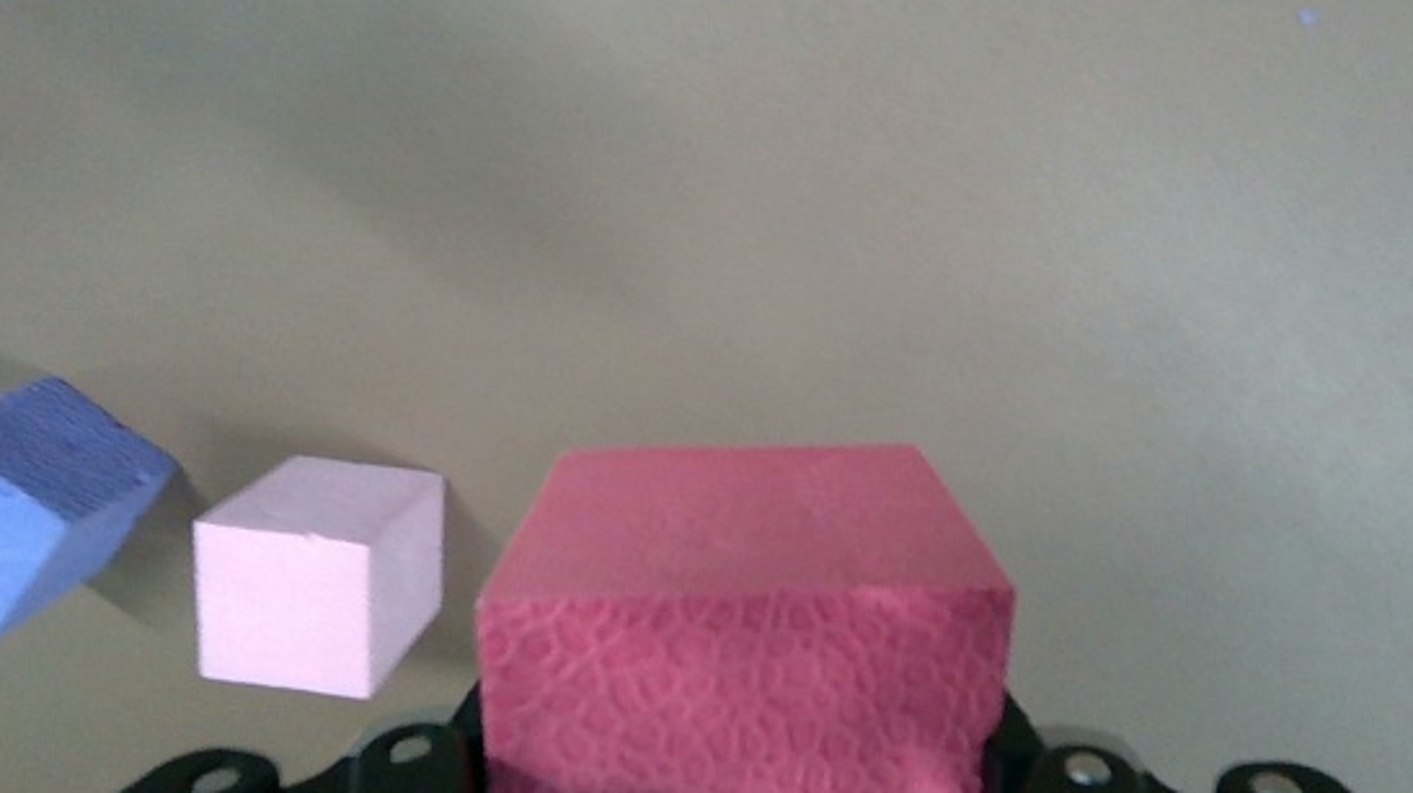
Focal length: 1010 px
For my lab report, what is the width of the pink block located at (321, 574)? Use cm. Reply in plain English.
Around 9.1cm, I'd say.

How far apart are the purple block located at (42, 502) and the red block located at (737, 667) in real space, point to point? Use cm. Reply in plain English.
Close to 34.6cm.

